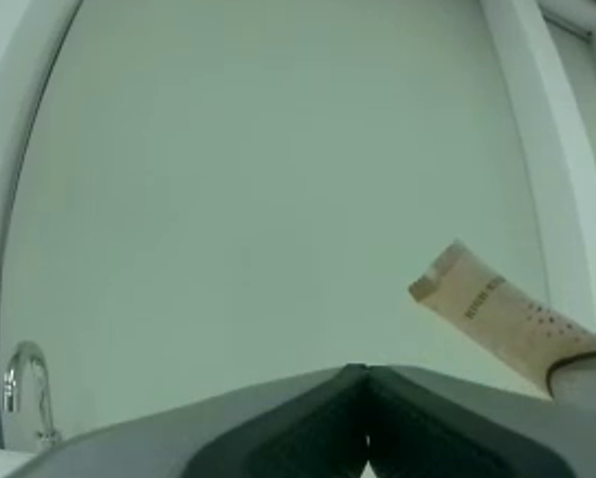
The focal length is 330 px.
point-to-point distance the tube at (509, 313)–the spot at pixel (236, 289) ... 64.4 centimeters
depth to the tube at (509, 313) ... 14.4 centimeters
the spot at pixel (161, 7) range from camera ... 82.7 centimeters
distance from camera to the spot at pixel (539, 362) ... 13.0 centimeters
